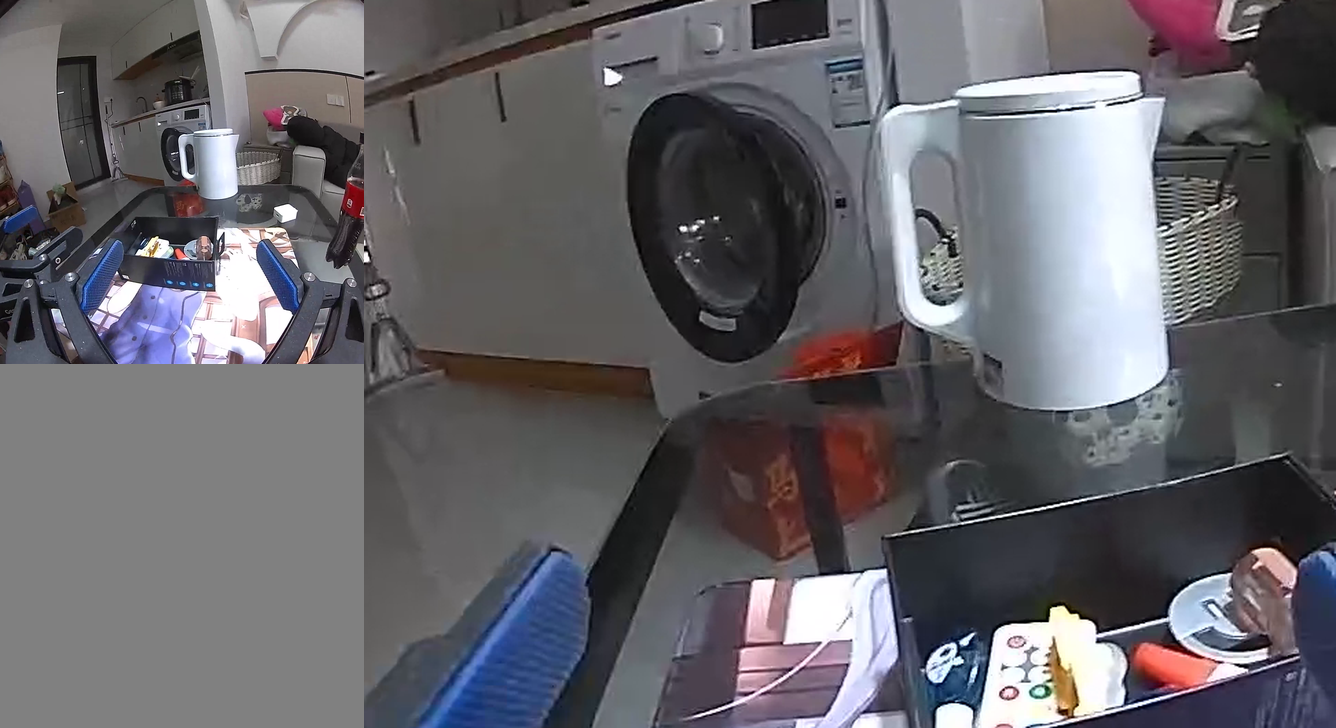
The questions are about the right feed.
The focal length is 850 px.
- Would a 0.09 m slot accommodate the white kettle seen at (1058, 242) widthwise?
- No.
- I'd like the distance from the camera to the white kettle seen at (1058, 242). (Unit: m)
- The camera is 0.556 m from the white kettle seen at (1058, 242).
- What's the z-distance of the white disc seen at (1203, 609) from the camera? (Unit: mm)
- I'd say 324 mm.
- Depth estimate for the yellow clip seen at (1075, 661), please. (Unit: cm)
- The yellow clip seen at (1075, 661) sits about 29.7 cm away.
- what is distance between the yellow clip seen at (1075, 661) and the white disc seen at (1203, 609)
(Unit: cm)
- 6.5 cm or so.
